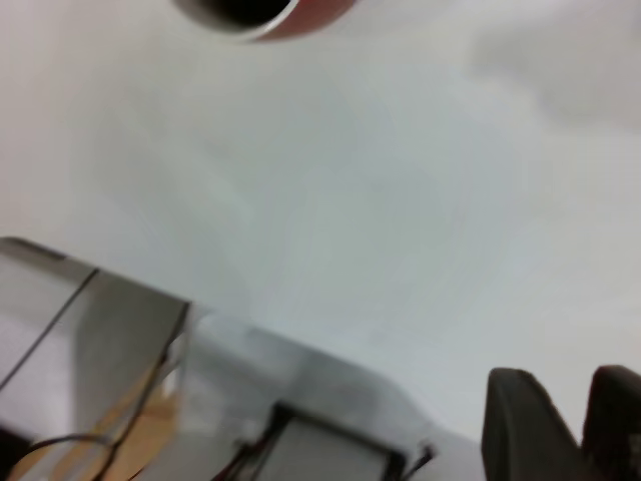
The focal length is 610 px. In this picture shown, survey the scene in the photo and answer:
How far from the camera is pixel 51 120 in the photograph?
0.45 meters

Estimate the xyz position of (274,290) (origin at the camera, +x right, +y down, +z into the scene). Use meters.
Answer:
(-0.029, 0.033, 0.444)

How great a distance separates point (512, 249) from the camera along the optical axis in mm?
369

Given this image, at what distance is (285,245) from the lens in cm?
42.4

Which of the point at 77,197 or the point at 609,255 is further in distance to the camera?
the point at 77,197

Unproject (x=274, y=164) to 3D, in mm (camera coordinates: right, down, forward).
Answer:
(-26, -53, 398)

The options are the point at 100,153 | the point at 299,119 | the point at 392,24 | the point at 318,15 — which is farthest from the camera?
the point at 100,153

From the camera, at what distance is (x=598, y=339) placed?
0.38m

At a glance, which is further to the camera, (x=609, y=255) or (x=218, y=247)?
(x=218, y=247)

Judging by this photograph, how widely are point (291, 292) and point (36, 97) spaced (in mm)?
230

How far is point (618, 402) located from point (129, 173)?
391 millimetres

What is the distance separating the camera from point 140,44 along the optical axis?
1.287ft

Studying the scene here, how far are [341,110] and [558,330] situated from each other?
0.19 meters

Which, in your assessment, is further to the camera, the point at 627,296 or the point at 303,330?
the point at 303,330

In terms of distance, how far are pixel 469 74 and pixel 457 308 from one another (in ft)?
0.49

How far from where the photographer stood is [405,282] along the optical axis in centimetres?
40.4

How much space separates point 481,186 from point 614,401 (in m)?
0.26

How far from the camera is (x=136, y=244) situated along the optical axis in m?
0.47

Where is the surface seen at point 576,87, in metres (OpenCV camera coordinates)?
(0.134, -0.081, 0.316)

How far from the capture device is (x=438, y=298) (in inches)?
15.78

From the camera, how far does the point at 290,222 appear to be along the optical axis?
41.5 cm

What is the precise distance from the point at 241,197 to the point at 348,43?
0.13 m

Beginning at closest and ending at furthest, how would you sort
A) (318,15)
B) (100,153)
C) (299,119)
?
(318,15) → (299,119) → (100,153)
